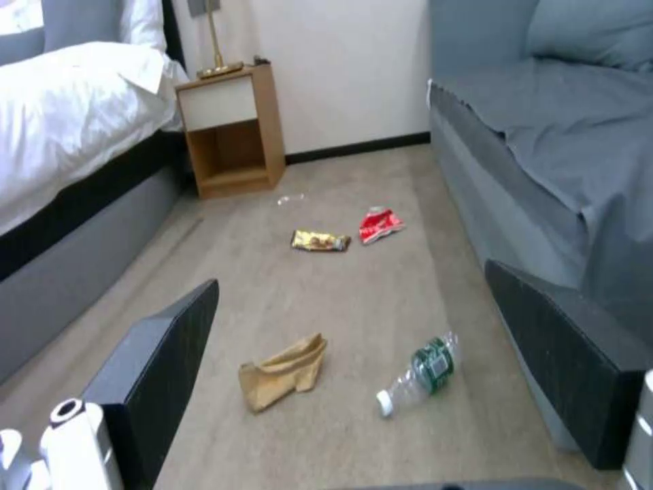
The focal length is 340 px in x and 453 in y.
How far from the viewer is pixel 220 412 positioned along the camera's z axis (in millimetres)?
678

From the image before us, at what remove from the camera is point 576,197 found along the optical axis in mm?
410

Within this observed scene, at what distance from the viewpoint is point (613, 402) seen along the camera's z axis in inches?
2.91

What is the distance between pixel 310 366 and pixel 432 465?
0.891 ft

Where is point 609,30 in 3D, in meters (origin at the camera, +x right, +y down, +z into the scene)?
(0.790, -0.440, 0.929)

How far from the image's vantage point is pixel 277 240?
1244 mm

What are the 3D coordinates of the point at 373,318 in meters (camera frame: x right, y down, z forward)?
(0.117, 0.142, 0.820)

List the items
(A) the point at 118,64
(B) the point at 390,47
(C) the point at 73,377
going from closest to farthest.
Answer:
(C) the point at 73,377 → (A) the point at 118,64 → (B) the point at 390,47

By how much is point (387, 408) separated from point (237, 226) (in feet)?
3.198

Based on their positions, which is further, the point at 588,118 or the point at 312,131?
the point at 312,131

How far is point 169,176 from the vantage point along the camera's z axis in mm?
1694

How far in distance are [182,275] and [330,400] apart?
2.385ft

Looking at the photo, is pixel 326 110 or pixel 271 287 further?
pixel 326 110

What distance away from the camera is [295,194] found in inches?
62.09

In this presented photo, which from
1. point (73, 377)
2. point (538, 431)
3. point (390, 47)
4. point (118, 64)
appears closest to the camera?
point (538, 431)

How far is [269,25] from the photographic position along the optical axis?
1738mm

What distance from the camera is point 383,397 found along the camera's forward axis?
60.2 centimetres

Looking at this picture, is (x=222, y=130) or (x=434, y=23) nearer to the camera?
(x=434, y=23)

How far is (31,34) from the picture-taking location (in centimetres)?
155.7

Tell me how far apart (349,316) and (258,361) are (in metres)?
0.233

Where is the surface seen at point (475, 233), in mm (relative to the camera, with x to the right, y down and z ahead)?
(377, -13, 846)

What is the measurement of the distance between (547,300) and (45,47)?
6.820 ft

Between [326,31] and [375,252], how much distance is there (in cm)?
107.0
